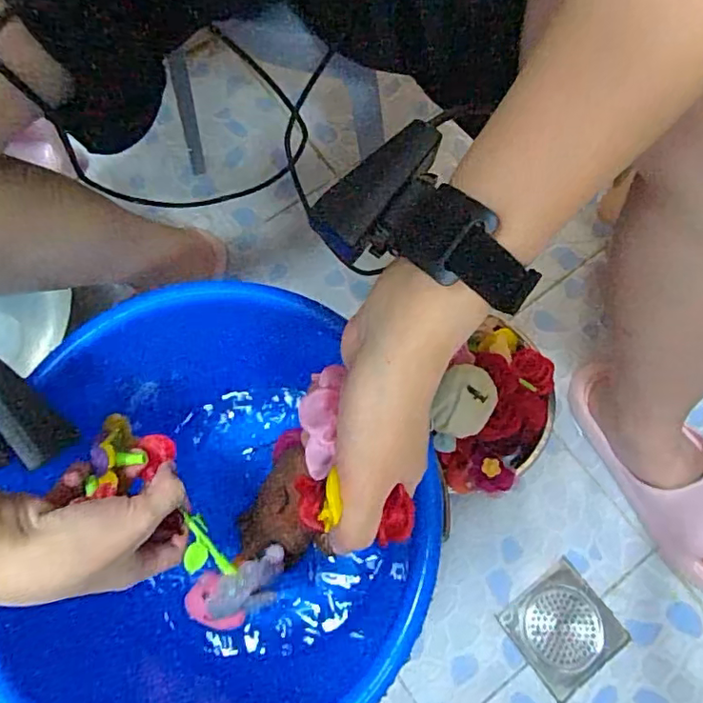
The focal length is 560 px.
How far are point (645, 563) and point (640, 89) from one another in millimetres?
550

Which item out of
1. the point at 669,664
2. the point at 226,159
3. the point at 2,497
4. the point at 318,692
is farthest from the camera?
the point at 226,159

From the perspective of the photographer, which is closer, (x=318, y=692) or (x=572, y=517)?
(x=318, y=692)

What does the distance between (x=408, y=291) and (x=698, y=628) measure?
1.894 ft

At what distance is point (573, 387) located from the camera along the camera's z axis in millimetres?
650

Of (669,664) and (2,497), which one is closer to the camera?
(2,497)

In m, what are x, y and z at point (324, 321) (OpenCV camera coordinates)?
(-0.019, -0.024, 0.427)

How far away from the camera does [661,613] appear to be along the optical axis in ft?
1.898

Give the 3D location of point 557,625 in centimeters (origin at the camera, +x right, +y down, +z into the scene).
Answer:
(22.2, 29.0, 58.8)

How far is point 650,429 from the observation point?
0.500 metres

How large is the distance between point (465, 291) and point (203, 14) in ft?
1.101

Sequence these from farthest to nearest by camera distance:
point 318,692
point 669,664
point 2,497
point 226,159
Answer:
1. point 226,159
2. point 669,664
3. point 318,692
4. point 2,497

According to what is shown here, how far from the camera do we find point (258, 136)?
2.613 ft

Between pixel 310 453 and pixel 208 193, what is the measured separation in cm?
57.7

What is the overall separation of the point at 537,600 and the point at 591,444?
7.14 inches

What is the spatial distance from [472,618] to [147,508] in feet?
1.355

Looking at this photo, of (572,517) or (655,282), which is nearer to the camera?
(655,282)

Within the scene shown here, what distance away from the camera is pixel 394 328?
231 mm

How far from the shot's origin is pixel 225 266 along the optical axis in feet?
2.353

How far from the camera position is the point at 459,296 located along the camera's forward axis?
22.4 centimetres

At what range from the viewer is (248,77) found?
80.3 centimetres

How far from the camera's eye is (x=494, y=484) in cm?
54.7

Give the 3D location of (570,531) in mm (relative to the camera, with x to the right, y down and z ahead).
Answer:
(247, 199, 614)
